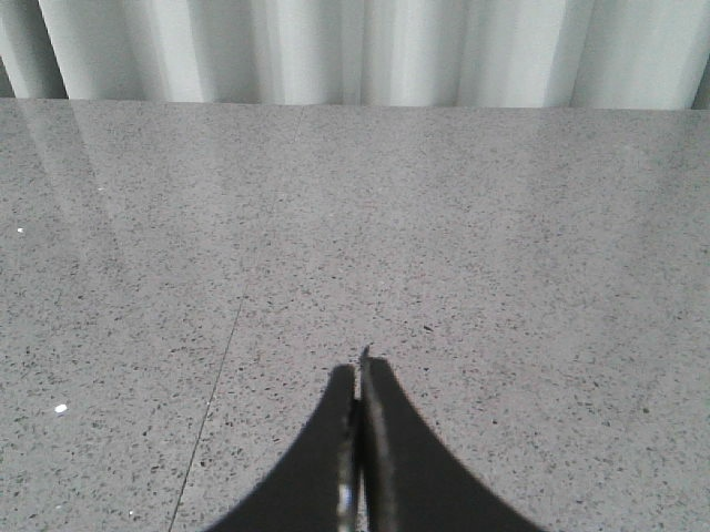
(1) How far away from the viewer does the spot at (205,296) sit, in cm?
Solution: Roughly 36.8 centimeters.
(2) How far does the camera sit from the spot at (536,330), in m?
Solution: Roughly 0.342 meters.
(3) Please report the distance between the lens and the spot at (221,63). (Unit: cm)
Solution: Roughly 61.8 centimeters.
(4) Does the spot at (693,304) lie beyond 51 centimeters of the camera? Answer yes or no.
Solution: No.
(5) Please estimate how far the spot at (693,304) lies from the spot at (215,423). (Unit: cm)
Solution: Roughly 31.0 centimeters.
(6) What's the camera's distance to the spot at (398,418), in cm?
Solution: Roughly 8.8 centimeters.
